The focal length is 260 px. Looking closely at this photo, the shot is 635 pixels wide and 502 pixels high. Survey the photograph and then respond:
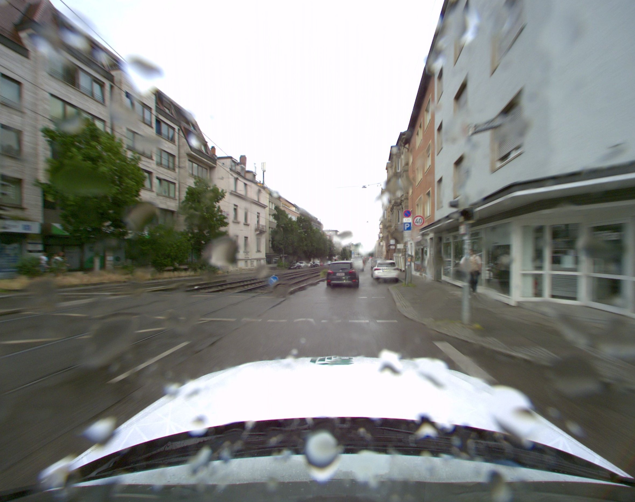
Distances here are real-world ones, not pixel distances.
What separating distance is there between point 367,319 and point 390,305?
6.88ft

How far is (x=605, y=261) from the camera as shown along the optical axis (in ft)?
21.6

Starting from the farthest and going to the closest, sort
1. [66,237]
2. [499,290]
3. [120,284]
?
[66,237]
[120,284]
[499,290]

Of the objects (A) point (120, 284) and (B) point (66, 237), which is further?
(B) point (66, 237)

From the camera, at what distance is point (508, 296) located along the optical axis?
23.4 ft

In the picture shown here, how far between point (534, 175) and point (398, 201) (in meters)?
29.6

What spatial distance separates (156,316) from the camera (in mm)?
7596

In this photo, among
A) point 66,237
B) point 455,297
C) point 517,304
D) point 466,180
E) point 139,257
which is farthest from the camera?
point 139,257

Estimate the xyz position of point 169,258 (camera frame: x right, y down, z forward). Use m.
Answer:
(-12.84, 0.69, 23.41)

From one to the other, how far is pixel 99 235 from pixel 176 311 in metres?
14.4

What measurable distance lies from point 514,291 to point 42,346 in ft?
35.4

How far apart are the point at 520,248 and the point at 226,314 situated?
8.58 meters

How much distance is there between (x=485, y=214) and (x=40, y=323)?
12945 millimetres

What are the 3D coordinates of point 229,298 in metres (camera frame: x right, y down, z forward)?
(-3.62, 1.96, 10.97)

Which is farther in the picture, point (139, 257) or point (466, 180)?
point (139, 257)

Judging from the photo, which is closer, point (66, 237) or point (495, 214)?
point (495, 214)

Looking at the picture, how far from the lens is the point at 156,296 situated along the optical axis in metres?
11.8

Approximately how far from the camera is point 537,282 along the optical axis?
6.97m

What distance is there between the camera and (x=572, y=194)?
539 cm

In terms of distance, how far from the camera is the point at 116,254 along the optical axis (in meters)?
24.8

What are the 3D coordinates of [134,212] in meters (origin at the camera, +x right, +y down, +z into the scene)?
(-12.37, -2.55, 18.38)

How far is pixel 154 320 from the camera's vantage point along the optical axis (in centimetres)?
719

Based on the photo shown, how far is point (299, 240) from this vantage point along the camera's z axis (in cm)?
6580
